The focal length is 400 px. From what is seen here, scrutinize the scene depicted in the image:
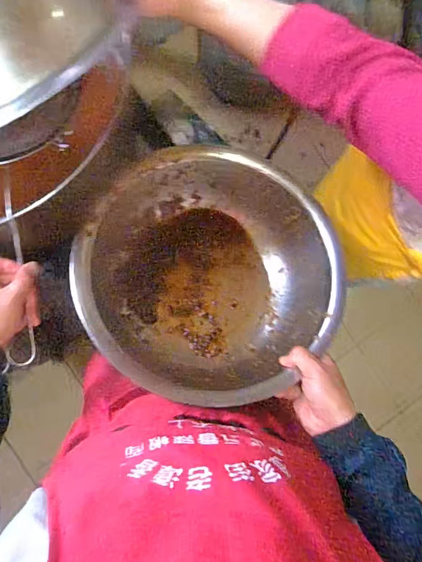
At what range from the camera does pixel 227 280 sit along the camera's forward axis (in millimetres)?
599

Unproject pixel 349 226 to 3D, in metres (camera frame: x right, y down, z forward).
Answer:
(0.232, -0.091, 0.672)

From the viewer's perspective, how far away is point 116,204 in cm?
55.6

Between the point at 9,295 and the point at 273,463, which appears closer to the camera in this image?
the point at 273,463

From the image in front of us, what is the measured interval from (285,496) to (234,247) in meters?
0.38

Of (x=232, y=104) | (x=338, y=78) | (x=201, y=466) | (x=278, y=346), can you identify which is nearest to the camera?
(x=201, y=466)

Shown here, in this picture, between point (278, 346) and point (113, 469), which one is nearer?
point (113, 469)

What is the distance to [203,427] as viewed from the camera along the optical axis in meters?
0.38

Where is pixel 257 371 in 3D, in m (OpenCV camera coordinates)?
(0.064, 0.125, 0.550)

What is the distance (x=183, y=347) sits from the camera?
1.833 feet

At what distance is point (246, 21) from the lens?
442 millimetres

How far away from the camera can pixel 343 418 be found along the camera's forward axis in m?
0.44

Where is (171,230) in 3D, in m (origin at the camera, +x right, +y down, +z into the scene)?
(-0.058, -0.075, 0.593)

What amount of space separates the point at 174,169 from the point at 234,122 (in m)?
0.98

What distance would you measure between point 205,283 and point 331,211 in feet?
0.93

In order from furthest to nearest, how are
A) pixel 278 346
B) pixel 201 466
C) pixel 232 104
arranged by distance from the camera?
pixel 232 104, pixel 278 346, pixel 201 466

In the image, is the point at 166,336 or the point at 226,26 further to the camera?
the point at 166,336

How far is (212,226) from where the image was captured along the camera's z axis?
60.5cm

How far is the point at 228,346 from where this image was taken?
22.26 inches

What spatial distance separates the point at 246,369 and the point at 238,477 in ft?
0.85

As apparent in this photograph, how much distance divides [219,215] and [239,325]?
16.9 cm

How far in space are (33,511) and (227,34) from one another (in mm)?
497

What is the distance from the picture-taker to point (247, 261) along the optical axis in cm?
60.8
